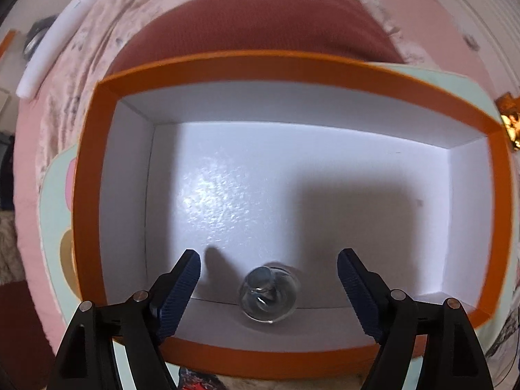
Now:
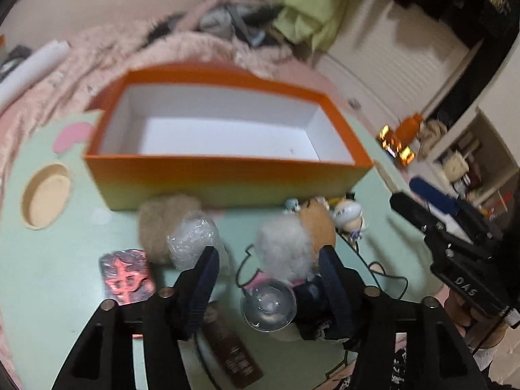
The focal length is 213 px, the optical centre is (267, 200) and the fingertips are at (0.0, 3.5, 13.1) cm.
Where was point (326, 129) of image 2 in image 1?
[478, 166]
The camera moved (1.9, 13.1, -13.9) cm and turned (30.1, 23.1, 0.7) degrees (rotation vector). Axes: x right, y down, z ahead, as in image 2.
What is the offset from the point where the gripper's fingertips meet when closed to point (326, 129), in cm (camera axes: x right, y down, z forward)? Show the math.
In image 1: (478, 166)
Lens distortion: large, but it has little effect on this depth
With the camera's turn undone = (478, 166) rotated by (-30.1, -23.1, -0.7) degrees = (357, 276)
Parallax in y = 276 - 129 = 147 px
Pixels from centre = 276 - 200 = 76 px
Depth = (focal length * move down - pixels from centre * move ahead) / parallax = (213 * 13.1 - 76 * (-13.9)) / 147 = (2790.3 - (-1056.4)) / 147 = 3846.7 / 147 = 26.2 cm
Right of the camera: about 7.8 cm
Down from the camera: about -9.4 cm
From the fingertips = (right, down, depth) - fingertips = (7.8, -9.4, 26.2) - (0.0, 3.5, 13.1) = (7.8, -12.9, 13.1) cm
Would the fingertips close on that exact spot? no
